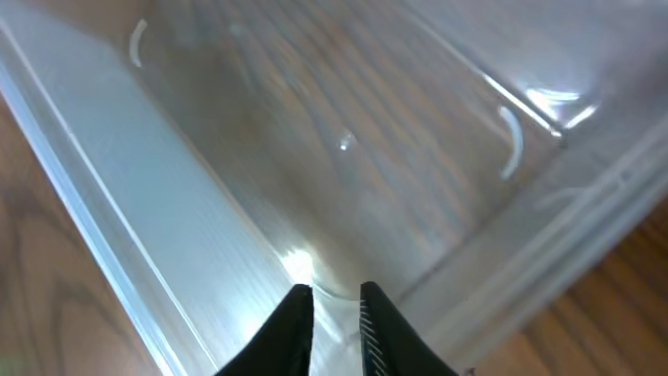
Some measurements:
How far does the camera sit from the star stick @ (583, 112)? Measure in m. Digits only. Not found
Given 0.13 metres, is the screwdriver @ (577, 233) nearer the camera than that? Not in this picture
